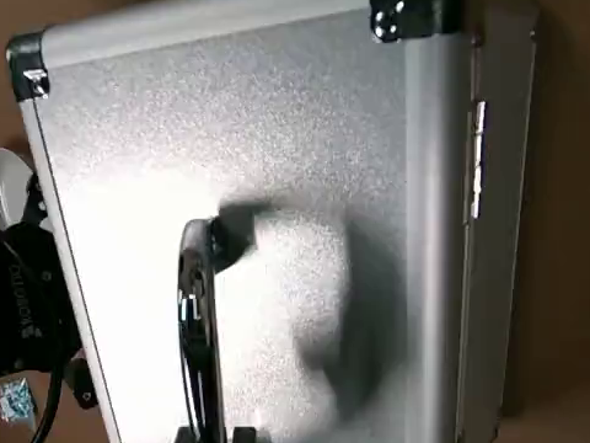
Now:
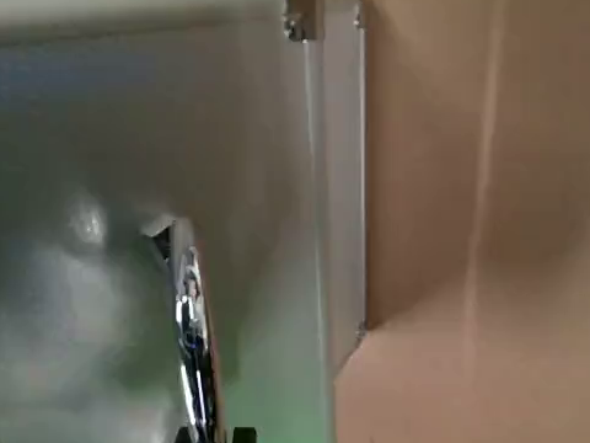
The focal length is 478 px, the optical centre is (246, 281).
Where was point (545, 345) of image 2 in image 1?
out of view
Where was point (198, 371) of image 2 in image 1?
moved
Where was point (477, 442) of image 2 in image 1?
out of view
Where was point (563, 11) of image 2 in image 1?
out of view
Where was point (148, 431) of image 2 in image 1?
out of view
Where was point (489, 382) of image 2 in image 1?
out of view
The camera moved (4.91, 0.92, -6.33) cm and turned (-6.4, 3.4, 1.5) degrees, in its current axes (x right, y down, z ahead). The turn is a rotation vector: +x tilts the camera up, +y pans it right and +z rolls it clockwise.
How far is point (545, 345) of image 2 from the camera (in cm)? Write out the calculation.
Match in image 1: out of view, so can't triangulate
Depth ≈ 30.8 cm
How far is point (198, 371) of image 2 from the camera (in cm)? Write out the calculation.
Match in image 1: it moved, so can't triangulate
Depth ≈ 14.1 cm
